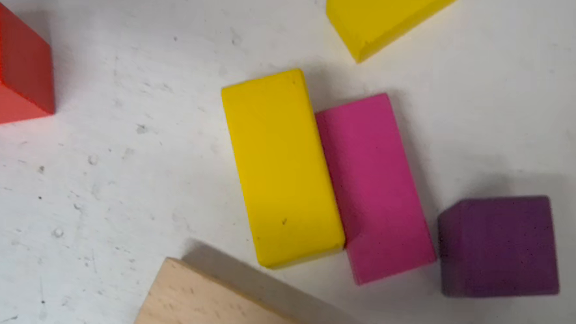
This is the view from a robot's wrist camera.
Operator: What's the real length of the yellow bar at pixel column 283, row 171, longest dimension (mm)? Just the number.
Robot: 58
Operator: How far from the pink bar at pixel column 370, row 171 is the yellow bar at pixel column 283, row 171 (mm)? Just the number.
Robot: 32
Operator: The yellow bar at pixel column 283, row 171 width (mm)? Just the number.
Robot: 28
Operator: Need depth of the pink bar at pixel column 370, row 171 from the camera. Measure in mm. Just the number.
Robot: 154
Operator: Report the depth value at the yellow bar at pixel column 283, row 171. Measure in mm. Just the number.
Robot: 142
